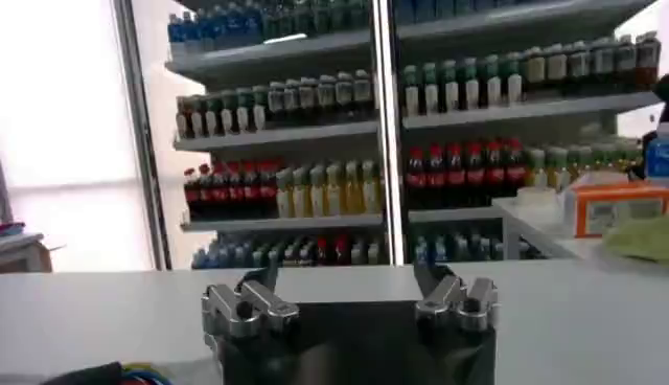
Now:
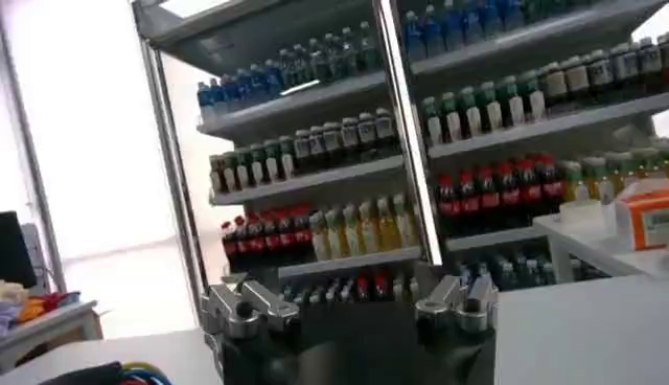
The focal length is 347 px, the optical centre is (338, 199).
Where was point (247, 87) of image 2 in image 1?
[223, 27]
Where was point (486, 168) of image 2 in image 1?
[456, 145]
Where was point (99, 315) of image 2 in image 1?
[49, 250]
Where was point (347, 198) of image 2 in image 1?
[317, 157]
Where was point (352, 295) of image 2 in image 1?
[311, 254]
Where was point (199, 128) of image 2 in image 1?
[167, 64]
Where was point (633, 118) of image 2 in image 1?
[601, 115]
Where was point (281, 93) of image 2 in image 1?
[261, 41]
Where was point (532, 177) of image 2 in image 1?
[498, 159]
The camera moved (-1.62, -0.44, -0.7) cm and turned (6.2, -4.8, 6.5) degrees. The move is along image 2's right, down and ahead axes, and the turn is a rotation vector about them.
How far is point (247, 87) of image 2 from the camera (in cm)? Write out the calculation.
Match in image 1: (223, 27)
Lens distortion: small
Corrected for the turn = (223, 27) rotated by (-6.2, 4.8, -6.5) degrees = (243, 86)
Disparity in x = 243 − 247 = -4 px, too small to triangulate
Estimated depth ≈ 156.4 cm
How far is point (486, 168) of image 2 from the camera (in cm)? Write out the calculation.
Match in image 1: (456, 145)
Lens distortion: small
Corrected for the turn = (456, 145) rotated by (-6.2, 4.8, -6.5) degrees = (483, 167)
Disparity in x = 483 − 486 = -3 px, too small to triangulate
Estimated depth ≈ 132.3 cm
